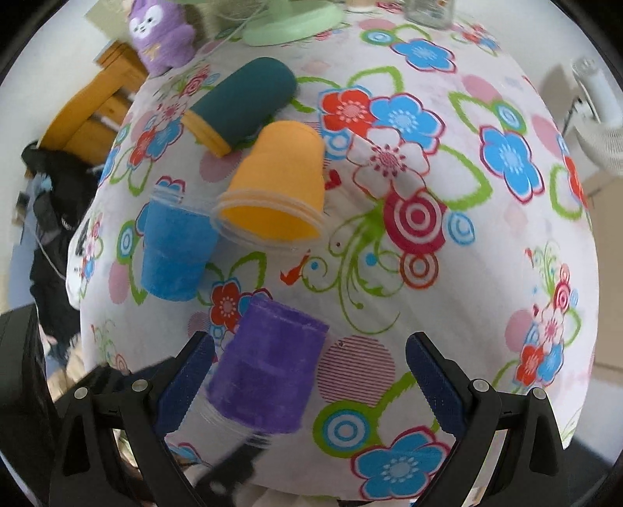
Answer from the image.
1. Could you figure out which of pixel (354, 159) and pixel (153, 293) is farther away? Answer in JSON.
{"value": "pixel (354, 159)"}
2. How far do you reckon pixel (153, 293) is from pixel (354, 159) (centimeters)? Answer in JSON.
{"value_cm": 19.3}
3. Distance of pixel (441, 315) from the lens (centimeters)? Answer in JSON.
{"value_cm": 15.2}
